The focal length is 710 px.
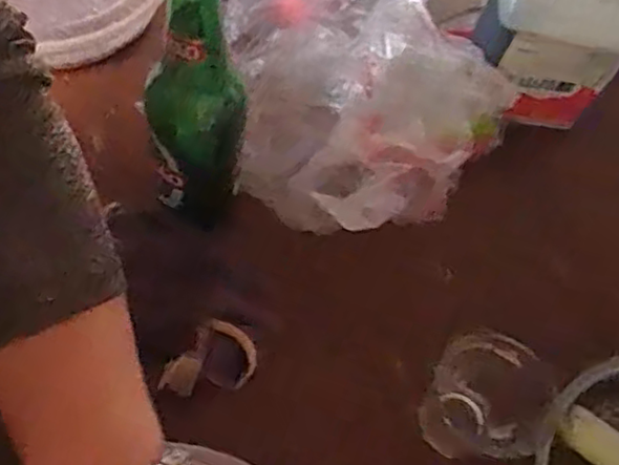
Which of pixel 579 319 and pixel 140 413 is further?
pixel 579 319

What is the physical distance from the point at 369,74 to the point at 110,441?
0.358m

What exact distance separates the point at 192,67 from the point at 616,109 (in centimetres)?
52.4

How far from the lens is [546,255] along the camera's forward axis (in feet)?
2.961

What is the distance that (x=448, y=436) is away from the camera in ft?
1.709

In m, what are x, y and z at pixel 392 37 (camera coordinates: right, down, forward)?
(0.060, -0.146, 0.533)

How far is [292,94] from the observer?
627mm

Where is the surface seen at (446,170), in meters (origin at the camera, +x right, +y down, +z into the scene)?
(0.097, -0.045, 0.524)

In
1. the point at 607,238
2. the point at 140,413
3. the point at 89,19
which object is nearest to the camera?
the point at 140,413

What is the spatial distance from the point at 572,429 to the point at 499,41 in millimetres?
293

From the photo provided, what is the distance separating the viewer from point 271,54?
1.992 feet

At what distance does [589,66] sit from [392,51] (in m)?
0.162

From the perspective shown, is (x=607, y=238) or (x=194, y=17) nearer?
(x=194, y=17)

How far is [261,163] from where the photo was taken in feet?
2.008

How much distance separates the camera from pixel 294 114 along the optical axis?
0.628 m

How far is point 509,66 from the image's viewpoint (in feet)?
1.922

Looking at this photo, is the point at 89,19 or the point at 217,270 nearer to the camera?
the point at 217,270

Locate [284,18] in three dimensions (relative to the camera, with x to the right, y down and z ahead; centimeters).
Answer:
(-2.3, -18.5, 60.9)

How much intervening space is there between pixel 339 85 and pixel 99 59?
225 mm

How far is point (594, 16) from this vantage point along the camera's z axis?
55.0cm

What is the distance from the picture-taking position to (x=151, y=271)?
0.514 metres

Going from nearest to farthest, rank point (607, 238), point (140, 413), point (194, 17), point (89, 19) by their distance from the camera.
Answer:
point (140, 413), point (194, 17), point (89, 19), point (607, 238)

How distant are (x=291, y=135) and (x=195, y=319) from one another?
0.658 ft
